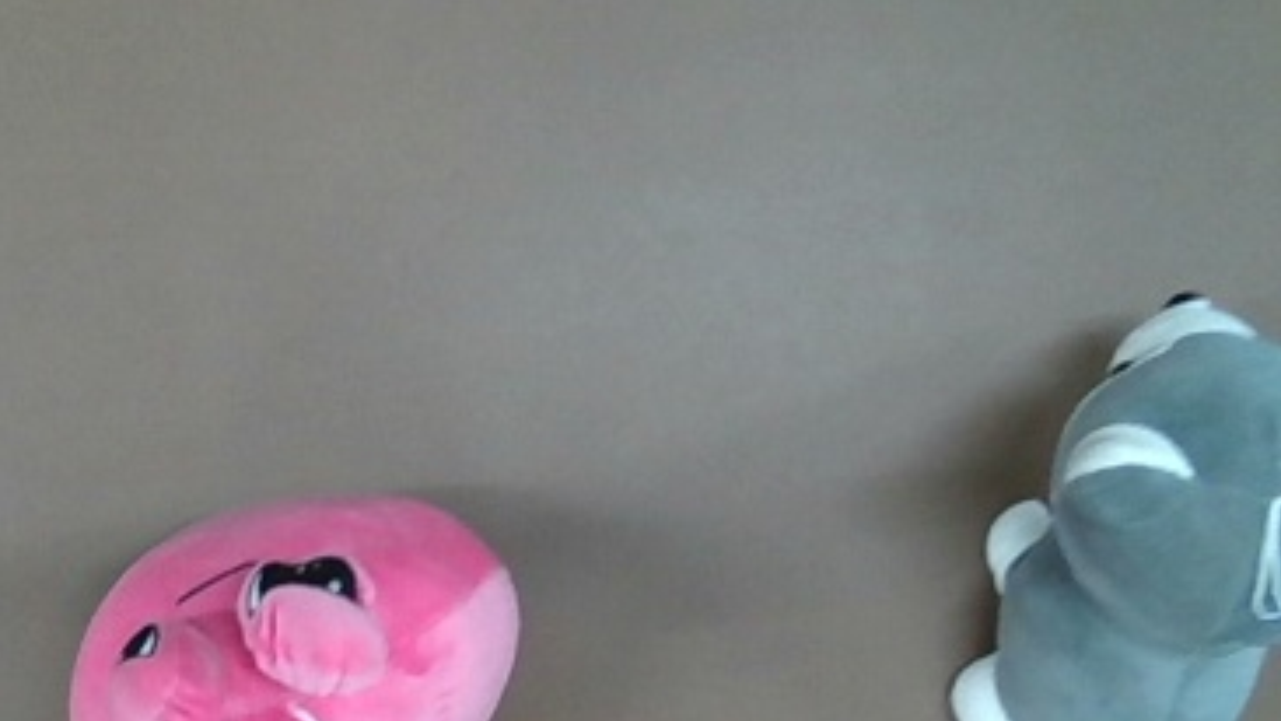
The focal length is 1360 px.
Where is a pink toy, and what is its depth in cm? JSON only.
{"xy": [292, 670], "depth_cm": 46.1}
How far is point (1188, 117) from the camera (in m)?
0.590
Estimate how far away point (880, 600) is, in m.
0.627
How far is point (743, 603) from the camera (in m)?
0.631
